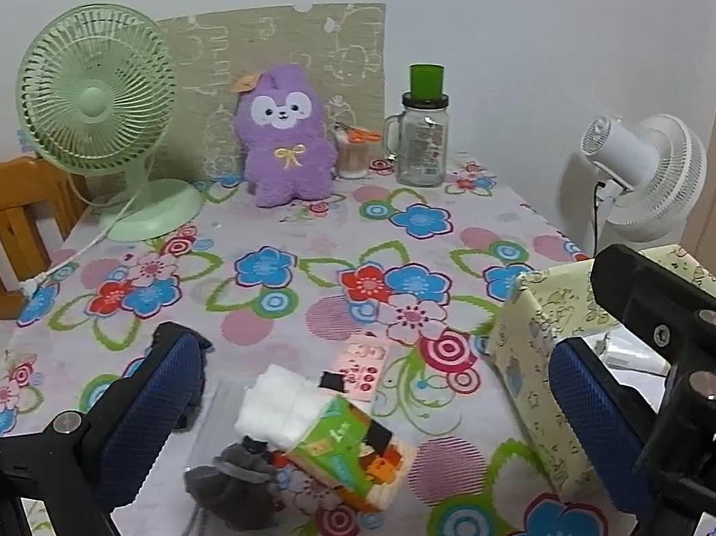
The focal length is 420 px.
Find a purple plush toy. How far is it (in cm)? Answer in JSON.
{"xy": [286, 139], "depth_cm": 58.8}
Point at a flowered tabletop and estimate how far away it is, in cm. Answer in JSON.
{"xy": [298, 228], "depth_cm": 55.1}
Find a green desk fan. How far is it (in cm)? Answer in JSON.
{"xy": [101, 105], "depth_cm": 39.1}
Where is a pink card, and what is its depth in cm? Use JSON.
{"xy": [364, 368], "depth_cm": 32.2}
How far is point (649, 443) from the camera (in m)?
0.05
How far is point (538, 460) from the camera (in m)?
0.26
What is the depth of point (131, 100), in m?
0.41
